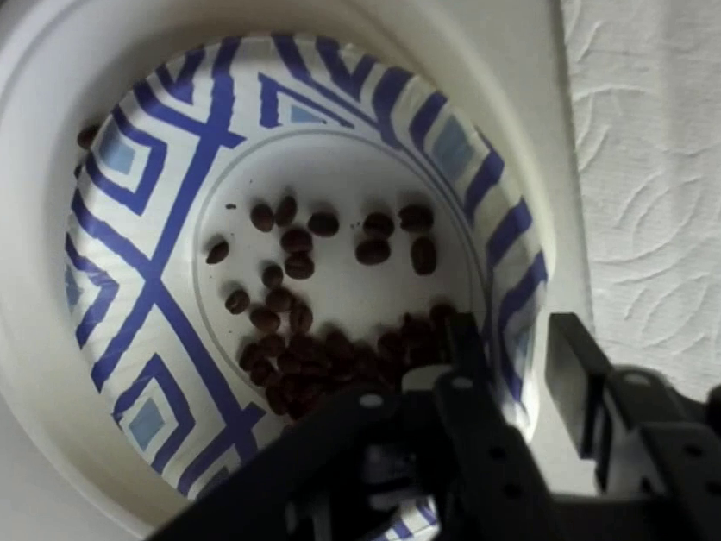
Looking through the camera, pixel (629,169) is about 0.170 m away.
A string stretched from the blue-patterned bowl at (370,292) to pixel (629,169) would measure 0.085 m.
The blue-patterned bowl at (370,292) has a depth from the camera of 0.203 m.
